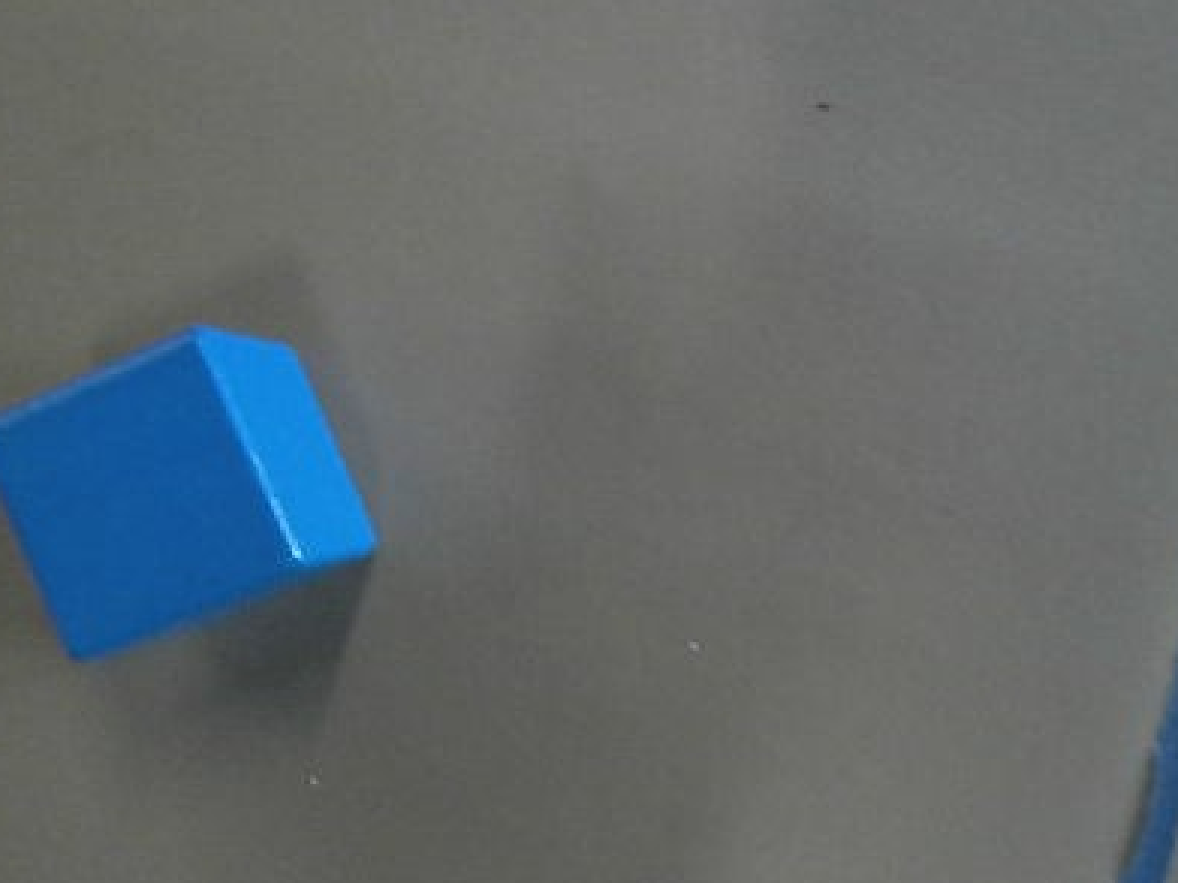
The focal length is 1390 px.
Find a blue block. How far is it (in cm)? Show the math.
Pixel: (173, 486)
Opposite edges: (26, 551), (324, 421)
Span in the image = √((324 − 26)² + (551 − 421)²) = 325 px
Real span ≈ 6.4 cm
Distance = focal length × real span ÷ span in the image = 1390 × 6.4 ÷ 325 = 27.4 cm
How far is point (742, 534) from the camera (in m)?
0.31
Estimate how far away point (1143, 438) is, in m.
0.30
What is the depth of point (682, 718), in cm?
30.8
